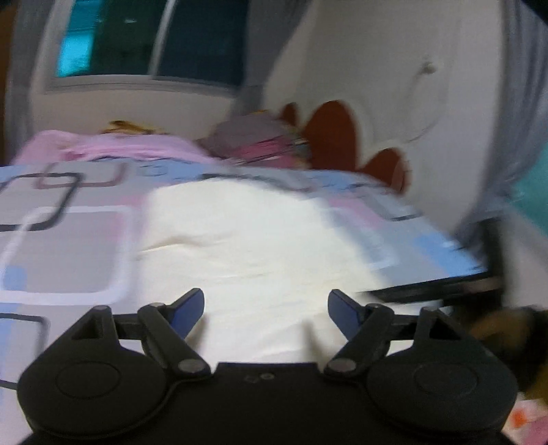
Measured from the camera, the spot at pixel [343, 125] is 1.51 metres away.
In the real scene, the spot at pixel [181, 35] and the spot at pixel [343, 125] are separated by 1.41 metres, point to point.
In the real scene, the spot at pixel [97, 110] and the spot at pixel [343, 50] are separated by 1.88 metres, point to point.
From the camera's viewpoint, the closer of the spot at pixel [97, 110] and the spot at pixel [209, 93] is the spot at pixel [97, 110].
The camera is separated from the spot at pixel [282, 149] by 1.56 metres.
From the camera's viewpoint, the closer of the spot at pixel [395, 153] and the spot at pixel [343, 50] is the spot at pixel [395, 153].
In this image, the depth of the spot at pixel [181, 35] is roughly 1.43 metres.
